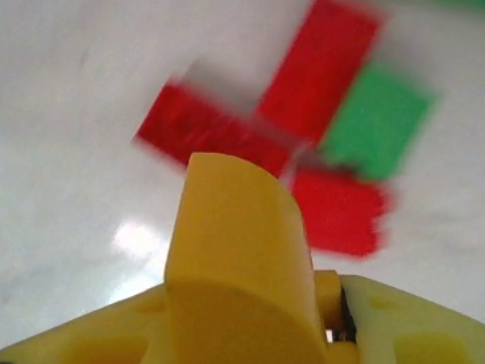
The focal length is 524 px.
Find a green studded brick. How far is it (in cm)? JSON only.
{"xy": [377, 121], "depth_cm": 21.0}
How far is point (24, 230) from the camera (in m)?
0.263
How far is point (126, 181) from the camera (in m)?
0.255
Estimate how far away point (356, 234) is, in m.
0.215
